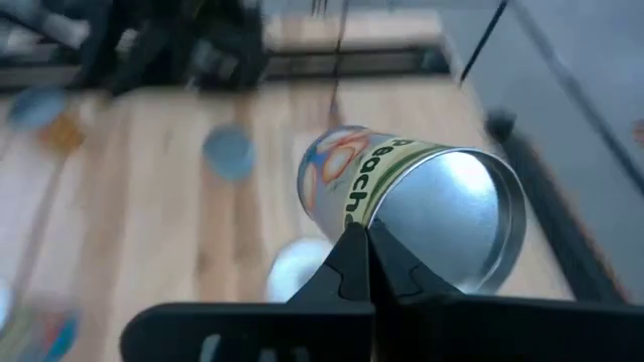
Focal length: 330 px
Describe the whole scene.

A dark gripper at the bottom of the view is at a tilted can with a peach label, its bare metal end facing the camera. Behind it is a blurry light wooden surface with several small items on it, including bluish round objects. Dark equipment sits along the far edge, and a grey area is visible to the right.

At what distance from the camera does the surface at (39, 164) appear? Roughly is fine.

approximately 440 mm

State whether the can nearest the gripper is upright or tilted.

tilted on its side

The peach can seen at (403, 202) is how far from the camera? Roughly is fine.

approximately 136 mm

